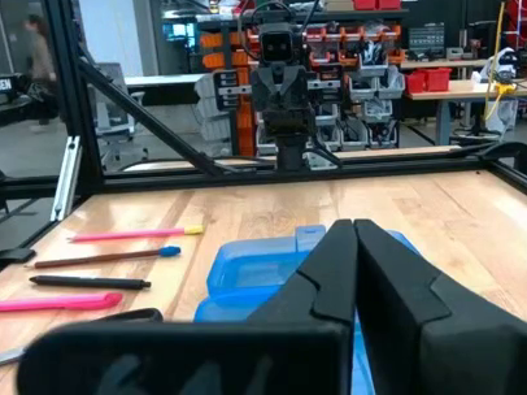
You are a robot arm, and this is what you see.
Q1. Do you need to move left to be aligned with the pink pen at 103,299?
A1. yes

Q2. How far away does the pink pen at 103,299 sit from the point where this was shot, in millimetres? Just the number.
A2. 424

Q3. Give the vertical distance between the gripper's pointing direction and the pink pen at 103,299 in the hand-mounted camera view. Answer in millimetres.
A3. down 223

